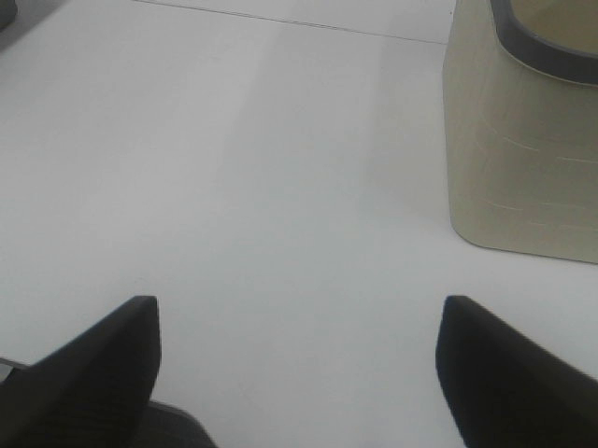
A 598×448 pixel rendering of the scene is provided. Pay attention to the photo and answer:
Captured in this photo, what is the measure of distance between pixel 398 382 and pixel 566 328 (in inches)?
5.71

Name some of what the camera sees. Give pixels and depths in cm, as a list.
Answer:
- bare white table [234, 187]: 46.5 cm

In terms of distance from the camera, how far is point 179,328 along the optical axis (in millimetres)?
370

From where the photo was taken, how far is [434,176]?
47.7cm

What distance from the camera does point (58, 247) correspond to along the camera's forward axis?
418 mm

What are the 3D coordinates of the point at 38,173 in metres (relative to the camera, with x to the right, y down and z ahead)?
(-0.262, -0.035, 0.475)

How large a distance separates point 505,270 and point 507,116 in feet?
0.489

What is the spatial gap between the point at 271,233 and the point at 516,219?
208 millimetres

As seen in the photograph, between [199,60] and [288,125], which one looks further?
[199,60]

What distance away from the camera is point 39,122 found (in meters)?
0.523

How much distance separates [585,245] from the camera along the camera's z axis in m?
0.391

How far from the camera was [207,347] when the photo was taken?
36.0 centimetres

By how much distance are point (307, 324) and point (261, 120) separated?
0.253m

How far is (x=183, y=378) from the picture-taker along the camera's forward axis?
0.345 metres

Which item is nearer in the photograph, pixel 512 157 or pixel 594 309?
pixel 512 157

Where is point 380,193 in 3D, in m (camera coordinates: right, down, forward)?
(0.081, -0.014, 0.462)

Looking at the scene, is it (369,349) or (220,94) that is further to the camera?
(220,94)

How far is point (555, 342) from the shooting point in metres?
0.365
